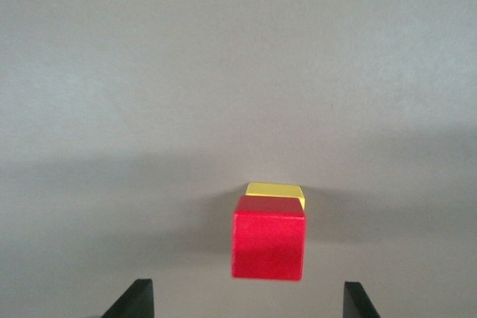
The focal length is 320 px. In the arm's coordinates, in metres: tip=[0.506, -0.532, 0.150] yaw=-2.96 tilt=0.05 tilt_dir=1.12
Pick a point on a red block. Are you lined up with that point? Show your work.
Red block: at (269, 224)
Spot straight below the gripper: (257, 257)
Gap right in the picture ≈ 0.009 m
Gap up in the picture ≈ 0.024 m
Picture right, in the arm's axes = (cos(yaw), sin(yaw)) = (cos(-2.96), sin(-2.96)) = (-0.984, -0.181)
Picture up, in the arm's axes = (-sin(yaw), cos(yaw)) = (0.181, -0.984)
Move = gap right · picture right + gap up · picture up = 0.009 · (-0.984, -0.181) + 0.024 · (0.181, -0.984) = (-0.005, -0.025) m
Goal = tip + move = (0.506, -0.532) + (-0.005, -0.025) = (0.501, -0.557) m
Length of the move = √((-0.005)² + (-0.025)²) = 0.025 m
Lined up (within 0.02 m)? 0.025 ≥ 0.02, so no
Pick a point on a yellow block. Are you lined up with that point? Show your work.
Yellow block: at (256, 188)
Spot straight below the gripper: (257, 257)
Gap right in the picture ≈ -0.004 m
Gap up in the picture ≈ 0.036 m
Picture right, in the arm's axes = (cos(yaw), sin(yaw)) = (cos(-2.96), sin(-2.96)) = (-0.984, -0.181)
Picture up, in the arm's axes = (-sin(yaw), cos(yaw)) = (0.181, -0.984)
Move = gap right · picture right + gap up · picture up = -0.004 · (-0.984, -0.181) + 0.036 · (0.181, -0.984) = (0.010, -0.035) m
Goal = tip + move = (0.506, -0.532) + (0.010, -0.035) = (0.516, -0.567) m
Length of the move = √(0.010² + (-0.035)²) = 0.036 m
Lined up (within 0.02 m)? 0.036 ≥ 0.02, so no
